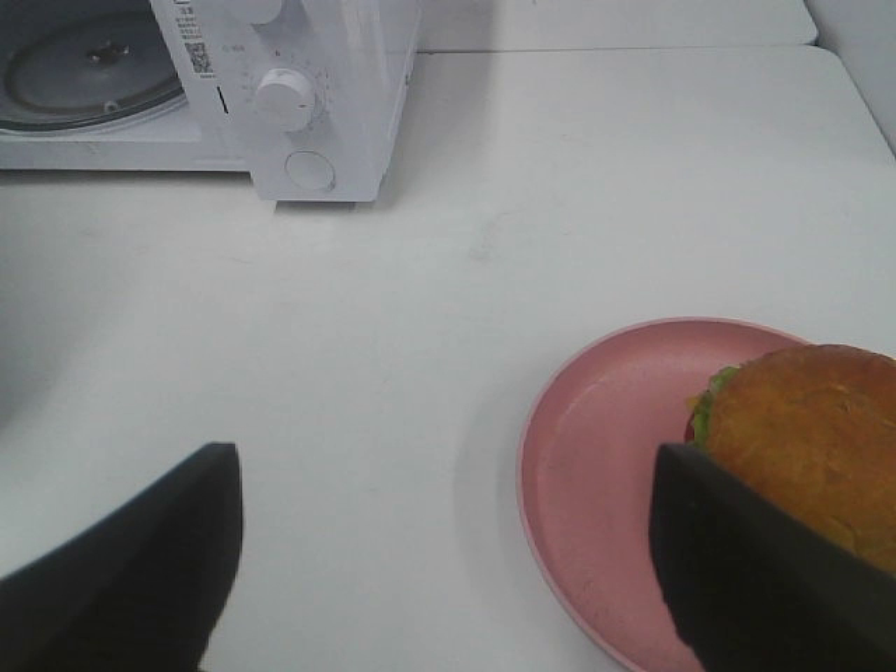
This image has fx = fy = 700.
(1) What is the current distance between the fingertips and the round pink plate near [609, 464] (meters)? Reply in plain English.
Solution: That's about 0.274 meters.
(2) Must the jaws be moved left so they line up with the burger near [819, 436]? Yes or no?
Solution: No
